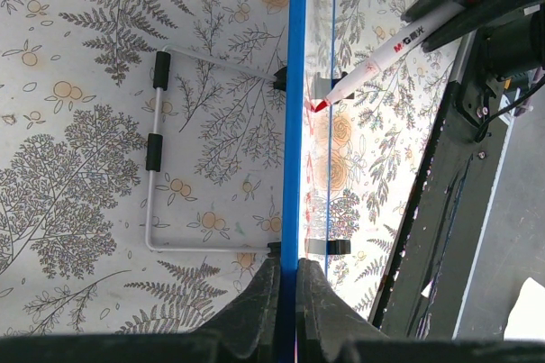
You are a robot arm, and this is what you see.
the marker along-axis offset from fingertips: 9.3 cm
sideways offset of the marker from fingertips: right: 5.6 cm
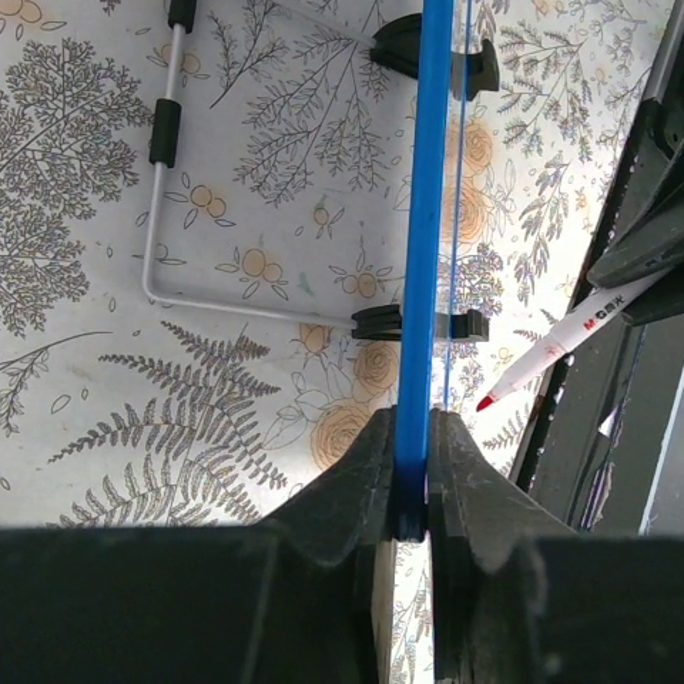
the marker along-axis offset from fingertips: 5.4 cm
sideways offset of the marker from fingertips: right: 5.8 cm
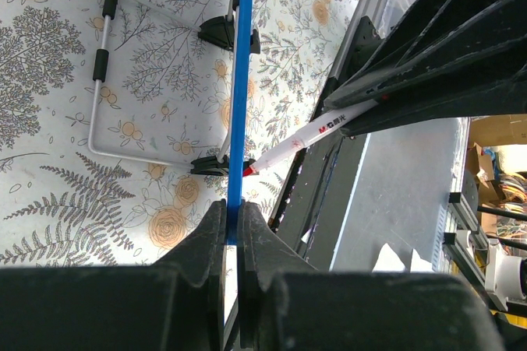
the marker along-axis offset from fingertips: 4.4 cm
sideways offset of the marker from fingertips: right: 4.8 cm
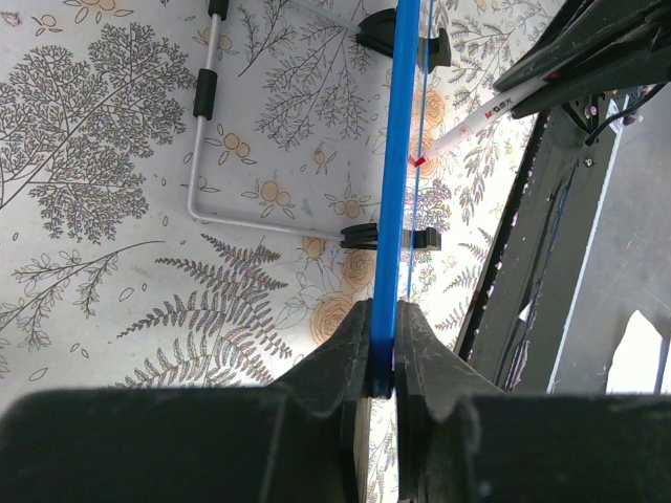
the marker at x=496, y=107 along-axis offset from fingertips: 12.5 cm
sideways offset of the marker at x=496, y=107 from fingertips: right: 5.4 cm
